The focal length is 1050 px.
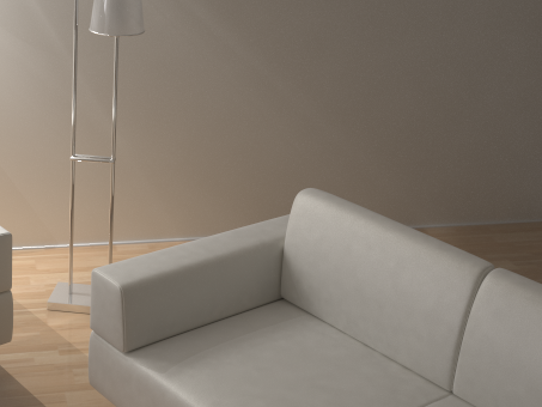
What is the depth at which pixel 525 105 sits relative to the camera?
16.8 feet

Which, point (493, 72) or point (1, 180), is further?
point (493, 72)

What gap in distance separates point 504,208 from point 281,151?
3.99 ft

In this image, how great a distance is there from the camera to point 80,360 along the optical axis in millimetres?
3801

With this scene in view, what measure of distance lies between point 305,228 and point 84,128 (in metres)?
1.50

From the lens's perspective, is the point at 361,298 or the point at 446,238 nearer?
the point at 361,298

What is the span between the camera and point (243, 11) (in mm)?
4527

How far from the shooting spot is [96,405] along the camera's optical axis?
3.55 m

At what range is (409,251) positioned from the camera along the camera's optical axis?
312 cm

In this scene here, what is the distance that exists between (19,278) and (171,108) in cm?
97

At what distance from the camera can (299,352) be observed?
316cm

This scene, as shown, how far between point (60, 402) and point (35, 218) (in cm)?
124

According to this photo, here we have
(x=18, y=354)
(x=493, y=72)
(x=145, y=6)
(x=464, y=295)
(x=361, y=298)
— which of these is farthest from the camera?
(x=493, y=72)

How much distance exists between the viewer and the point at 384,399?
2.97 meters

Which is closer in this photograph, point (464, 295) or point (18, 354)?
point (464, 295)

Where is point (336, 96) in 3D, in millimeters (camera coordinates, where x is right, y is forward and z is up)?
(301, 4814, 490)

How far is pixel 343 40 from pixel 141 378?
218 centimetres

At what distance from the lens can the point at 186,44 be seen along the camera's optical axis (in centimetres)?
450

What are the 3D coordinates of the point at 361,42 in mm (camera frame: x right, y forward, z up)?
(414, 4751, 729)

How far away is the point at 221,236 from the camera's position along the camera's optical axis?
3.44 meters

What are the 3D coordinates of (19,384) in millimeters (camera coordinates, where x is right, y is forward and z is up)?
(-851, 3625, -606)

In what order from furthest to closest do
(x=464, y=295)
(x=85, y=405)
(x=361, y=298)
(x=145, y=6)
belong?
(x=145, y=6)
(x=85, y=405)
(x=361, y=298)
(x=464, y=295)

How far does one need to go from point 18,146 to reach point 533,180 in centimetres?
251
